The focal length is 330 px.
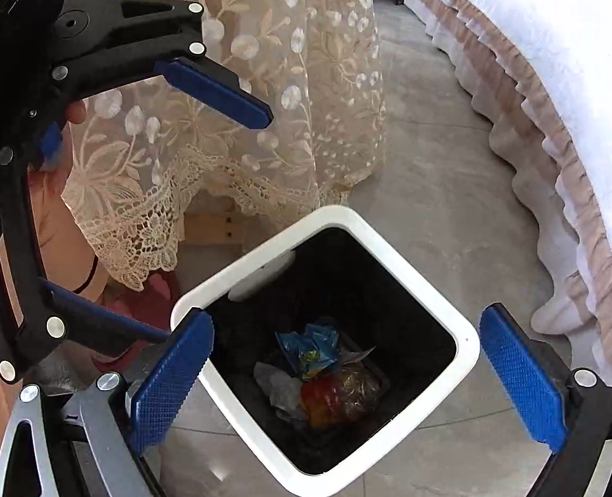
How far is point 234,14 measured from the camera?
0.21 metres

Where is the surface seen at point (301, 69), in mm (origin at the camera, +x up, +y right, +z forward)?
(167, -8, 280)

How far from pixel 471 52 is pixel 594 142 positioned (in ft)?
2.07

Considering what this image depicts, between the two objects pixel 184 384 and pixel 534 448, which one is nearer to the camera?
pixel 184 384

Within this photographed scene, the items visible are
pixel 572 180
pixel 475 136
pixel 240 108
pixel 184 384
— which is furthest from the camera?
pixel 475 136

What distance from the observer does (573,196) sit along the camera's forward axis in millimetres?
403

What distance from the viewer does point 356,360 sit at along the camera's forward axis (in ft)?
1.49

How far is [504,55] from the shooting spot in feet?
1.93

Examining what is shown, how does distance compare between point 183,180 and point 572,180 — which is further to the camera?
point 572,180

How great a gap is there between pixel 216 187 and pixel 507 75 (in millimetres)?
721

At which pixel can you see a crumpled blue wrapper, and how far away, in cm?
(312, 348), 46.0 cm

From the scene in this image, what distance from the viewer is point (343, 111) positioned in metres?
0.48

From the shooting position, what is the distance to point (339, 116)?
1.581 feet

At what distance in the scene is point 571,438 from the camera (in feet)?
0.14

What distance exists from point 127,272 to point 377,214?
1.621 feet

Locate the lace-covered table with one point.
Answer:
[250,44]

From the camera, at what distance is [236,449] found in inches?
17.57

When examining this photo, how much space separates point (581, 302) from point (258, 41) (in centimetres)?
55.3

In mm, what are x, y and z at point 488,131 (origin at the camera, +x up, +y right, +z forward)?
(329, 514, 797)
